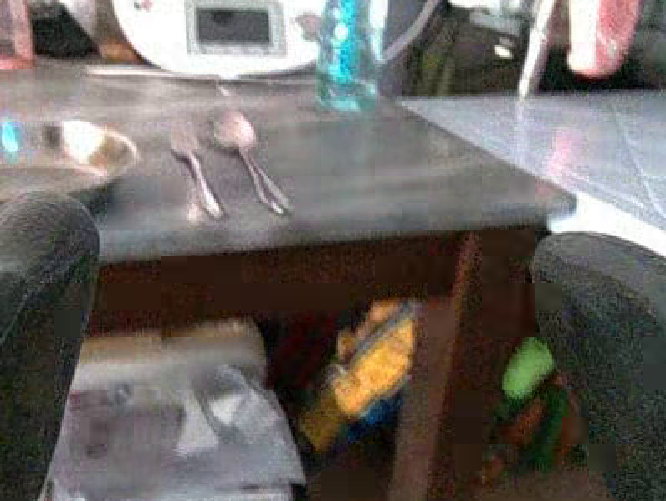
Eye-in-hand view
The distance between the lens and the spot at pixel (352, 193) is 51 centimetres.
In terms of distance to the camera, between the spot at pixel (481, 104) and the spot at pixel (477, 453) the larger belongs to the spot at pixel (481, 104).
The image puts the spot at pixel (163, 366) at a depth of 101 centimetres.
In terms of distance to the camera, between the spot at pixel (283, 32) and the spot at pixel (230, 374) the larger belongs to the spot at pixel (230, 374).
From the viewpoint of this photo, the spot at pixel (537, 54) is 88 centimetres away.
A straight line from the spot at pixel (537, 54) to the spot at pixel (163, 366) would be 68 centimetres long.
